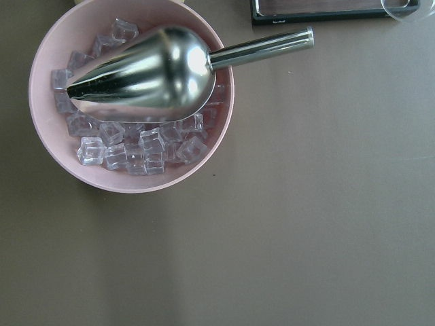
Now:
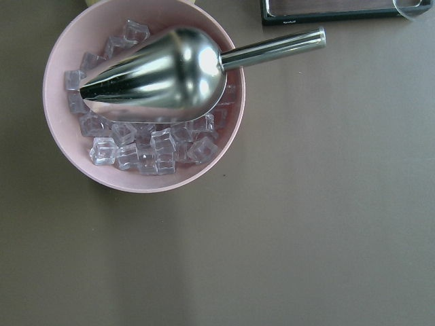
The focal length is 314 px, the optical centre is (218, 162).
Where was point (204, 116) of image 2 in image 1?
[193, 116]
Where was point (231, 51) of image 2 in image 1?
[220, 50]
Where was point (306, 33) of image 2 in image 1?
[295, 33]
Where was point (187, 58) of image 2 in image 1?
[175, 57]
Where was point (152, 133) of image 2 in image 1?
[141, 133]
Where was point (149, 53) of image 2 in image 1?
[137, 52]
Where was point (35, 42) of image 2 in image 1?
[22, 40]
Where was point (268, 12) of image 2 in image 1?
[257, 12]
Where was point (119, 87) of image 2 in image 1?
[107, 86]
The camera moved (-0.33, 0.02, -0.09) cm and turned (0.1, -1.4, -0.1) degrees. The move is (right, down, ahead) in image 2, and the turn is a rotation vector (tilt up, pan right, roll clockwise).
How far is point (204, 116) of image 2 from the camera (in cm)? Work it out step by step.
Same point in image 1: (193, 116)
Lens distortion: small
Corrected for the turn = (193, 116) rotated by (-0.1, 1.4, 0.1) degrees = (201, 117)
Parallax in x = 201 - 204 = -3 px, too small to triangulate
Depth ~ 33.5 cm
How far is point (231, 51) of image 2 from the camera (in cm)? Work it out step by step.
Same point in image 1: (220, 50)
Lens distortion: small
Corrected for the turn = (220, 50) rotated by (-0.1, 1.4, 0.1) degrees = (228, 51)
Parallax in x = 228 - 231 = -3 px, too small to triangulate
Depth ~ 29.4 cm
